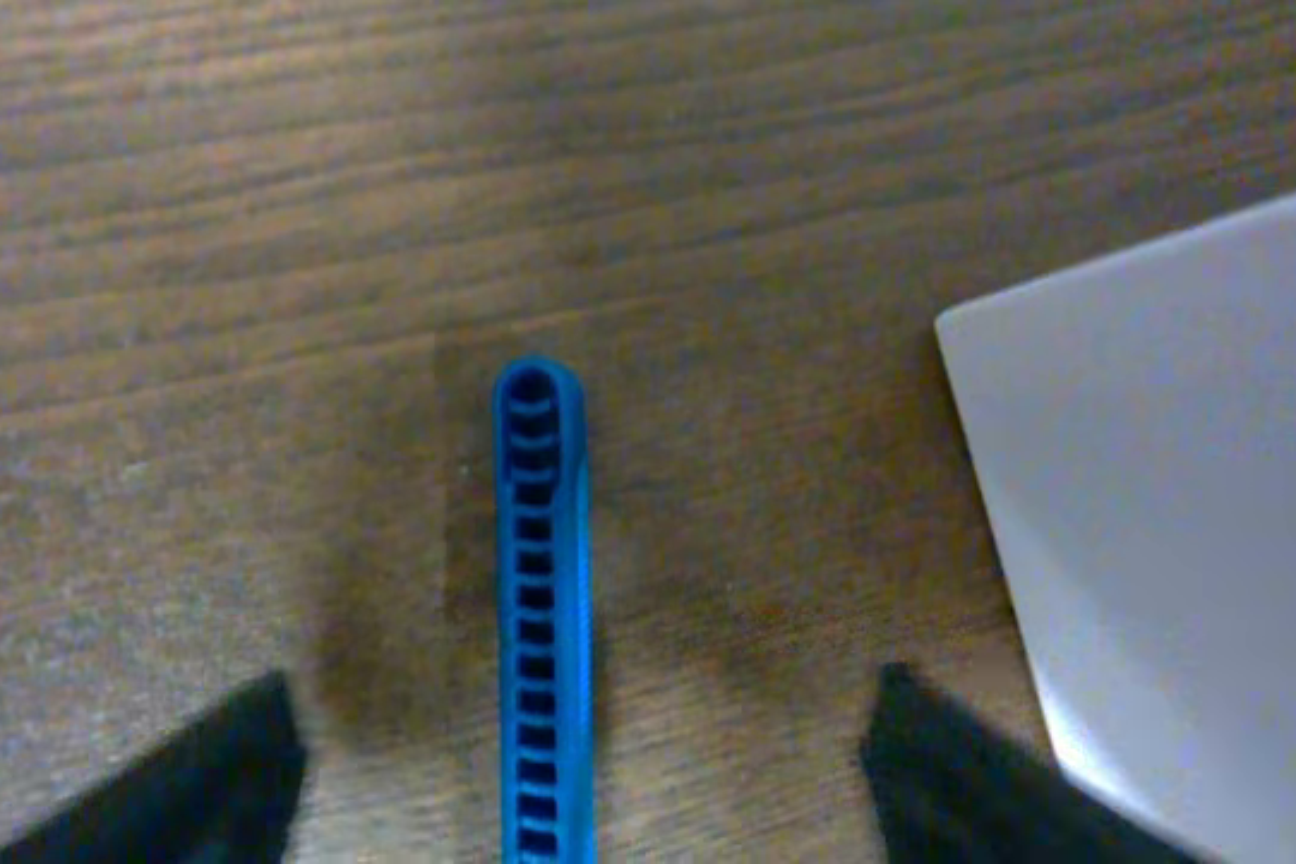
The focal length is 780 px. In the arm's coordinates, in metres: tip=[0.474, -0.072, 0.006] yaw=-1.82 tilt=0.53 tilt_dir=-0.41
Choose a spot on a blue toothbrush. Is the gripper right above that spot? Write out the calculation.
Blue toothbrush: pixel (536, 397)
Going straight down, the gripper lands at: (577, 694)
Gap right in the picture ~ -0.006 m
Gap up in the picture ~ 0.039 m
Picture right, in the arm's axes = (cos(yaw), sin(yaw)) = (cos(-1.82), sin(-1.82)) = (-0.247, -0.969)
Picture up, in the arm's axes = (-sin(yaw), cos(yaw)) = (0.969, -0.247)
Move = gap right * picture right + gap up * picture up = -0.006 * (-0.247, -0.969) + 0.039 * (0.969, -0.247) = (0.039, -0.004) m
Target = tip + move = (0.474, -0.072) + (0.039, -0.004) = (0.513, -0.076) m
Distance to move = sqrt(0.039**2 + (-0.004)**2) = 0.039 m
Lined up (within 0.02 m)? 0.039 >= 0.02, so no
